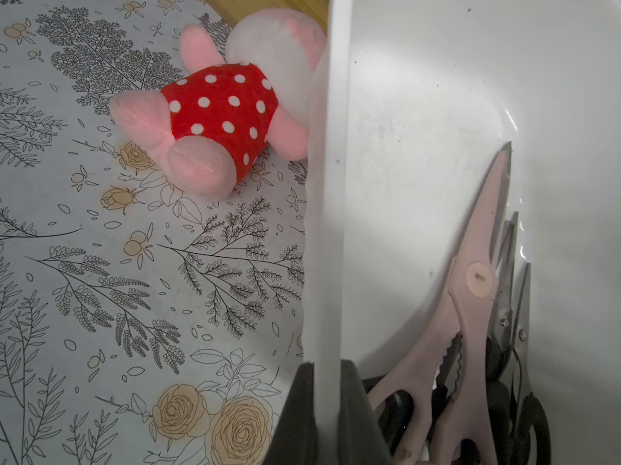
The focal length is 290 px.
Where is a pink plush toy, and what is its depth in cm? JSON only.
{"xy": [202, 125], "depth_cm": 18.9}
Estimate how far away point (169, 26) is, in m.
0.291
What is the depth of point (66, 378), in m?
0.161
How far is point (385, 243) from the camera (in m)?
0.142
